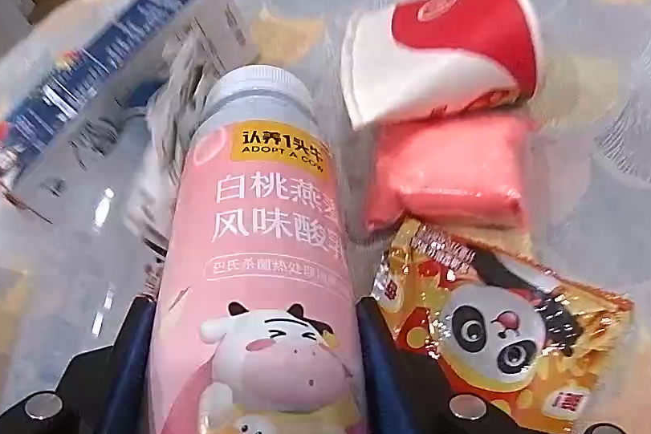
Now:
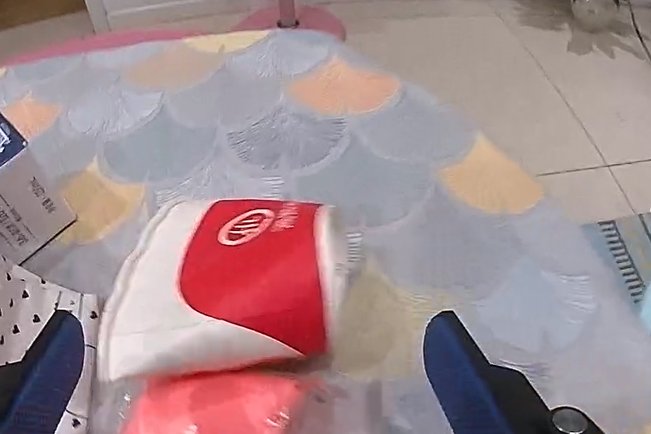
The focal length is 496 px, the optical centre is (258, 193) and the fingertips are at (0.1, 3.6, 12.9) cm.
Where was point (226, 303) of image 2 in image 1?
[452, 45]
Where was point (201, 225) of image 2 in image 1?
[395, 15]
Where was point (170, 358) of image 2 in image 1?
[414, 93]
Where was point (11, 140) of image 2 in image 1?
out of view
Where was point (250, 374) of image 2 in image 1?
[477, 113]
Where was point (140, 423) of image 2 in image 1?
[388, 177]
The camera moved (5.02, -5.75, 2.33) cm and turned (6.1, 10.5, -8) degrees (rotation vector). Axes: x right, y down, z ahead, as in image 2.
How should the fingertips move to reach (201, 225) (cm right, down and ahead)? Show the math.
Match in image 1: (395, 15)
Lens distortion: too large to triangulate
Depth by eye ≈ 17.8 cm
Right of the camera = (x − centre x) × depth ÷ focal length = (201 − 258) × 17.8 ÷ 496 = -2.0 cm
Down from the camera = (y − centre y) × depth ÷ focal length = (225 − 193) × 17.8 ÷ 496 = 1.1 cm
Offset = (right, down, depth) − fingertips = (-2.0, 1.1, 17.8) − (0.1, 3.6, 12.9) = (-2.1, -2.5, 4.9) cm
If I closed now, would that point be between the fingertips? no
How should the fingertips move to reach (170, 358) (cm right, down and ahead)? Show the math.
Match in image 1: (414, 93)
Lens distortion: small
Corrected for the turn = (414, 93) rotated by (-6.1, -10.5, 8) degrees = (325, 165)
Disparity in y = 165 − 358 = -193 px
Pixels from centre = 165 − 193 = -28 px
Depth = (focal length × move down − pixels from centre × move ahead) ÷ disparity = (496 × (-5.75) − (-28) × 2.33) ÷ (-193) = (-2852 − (-65.24)) ÷ (-193) = -2786.76 ÷ (-193) = 14.4 cm
Right of the camera ≈ -2.7 cm
Down from the camera ≈ 5.0 cm
Offset = (right, down, depth) − fingertips = (-2.7, 5.0, 14.4) − (0.1, 3.6, 12.9) = (-2.8, 1.4, 1.5) cm
If I closed now, would that point be between the fingertips? maybe
